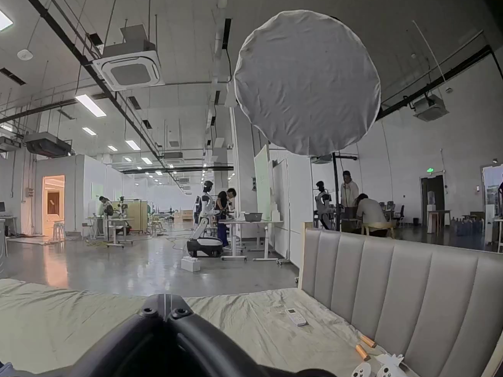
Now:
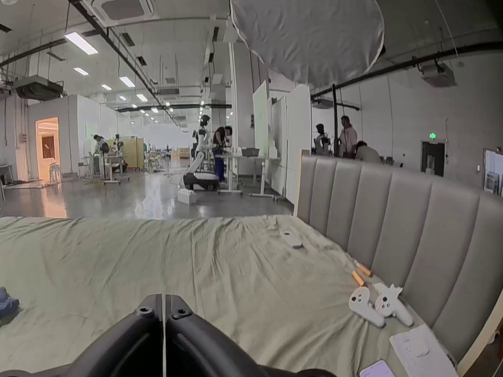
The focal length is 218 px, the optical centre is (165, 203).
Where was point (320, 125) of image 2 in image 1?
[320, 183]
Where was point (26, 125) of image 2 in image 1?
[33, 180]
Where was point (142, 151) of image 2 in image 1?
[146, 213]
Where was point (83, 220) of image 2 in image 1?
[88, 294]
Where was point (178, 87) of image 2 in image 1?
[181, 150]
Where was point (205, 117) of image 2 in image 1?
[208, 183]
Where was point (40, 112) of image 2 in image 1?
[48, 169]
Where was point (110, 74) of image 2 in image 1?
[117, 136]
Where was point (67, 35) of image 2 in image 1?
[77, 97]
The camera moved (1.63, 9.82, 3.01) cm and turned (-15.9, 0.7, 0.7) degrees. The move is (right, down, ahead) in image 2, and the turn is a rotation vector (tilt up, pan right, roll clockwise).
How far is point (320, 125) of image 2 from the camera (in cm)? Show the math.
Match in image 1: (320, 183)
Lens distortion: too large to triangulate
Estimated depth: about 412.3 cm
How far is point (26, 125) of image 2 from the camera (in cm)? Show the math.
Match in image 1: (33, 180)
Lens distortion: too large to triangulate
Estimated depth: about 674.3 cm
